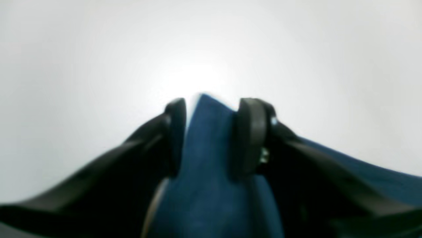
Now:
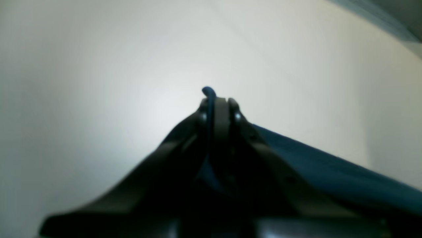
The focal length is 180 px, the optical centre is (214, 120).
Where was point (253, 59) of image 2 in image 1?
[293, 78]
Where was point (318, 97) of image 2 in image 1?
[400, 139]
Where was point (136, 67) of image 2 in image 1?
[89, 117]
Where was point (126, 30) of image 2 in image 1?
[73, 40]
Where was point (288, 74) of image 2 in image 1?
[351, 101]
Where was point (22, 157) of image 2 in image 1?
out of view
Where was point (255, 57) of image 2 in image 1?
[297, 71]
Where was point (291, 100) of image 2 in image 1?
[358, 151]
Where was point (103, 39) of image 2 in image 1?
[29, 64]
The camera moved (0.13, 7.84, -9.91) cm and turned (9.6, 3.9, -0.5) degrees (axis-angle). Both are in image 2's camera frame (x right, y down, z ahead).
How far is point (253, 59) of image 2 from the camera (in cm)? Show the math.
In image 1: (293, 78)
Lens distortion: small
Corrected for the turn = (293, 78) rotated by (-9.6, -3.9, 0.5) degrees = (277, 110)
Parallax in y = 110 - 59 = 51 px
Pixels from centre = 110 - 120 = -10 px
Depth = (focal length * move down - pixels from centre * move ahead) / parallax = (180 * 7.84 - (-10) * (-9.91)) / 51 = (1411.2 - 99.1) / 51 = 1312.1 / 51 = 25.7 cm
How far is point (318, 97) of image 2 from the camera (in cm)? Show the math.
In image 1: (400, 139)
Lens distortion: small
Corrected for the turn = (400, 139) rotated by (-9.6, -3.9, 0.5) degrees = (381, 170)
Parallax in y = 170 - 97 = 73 px
Pixels from centre = 170 - 120 = 50 px
Depth = (focal length * move down - pixels from centre * move ahead) / parallax = (180 * 7.84 - 50 * (-9.91)) / 73 = (1411.2 - (-495.5)) / 73 = 1906.7 / 73 = 26.1 cm
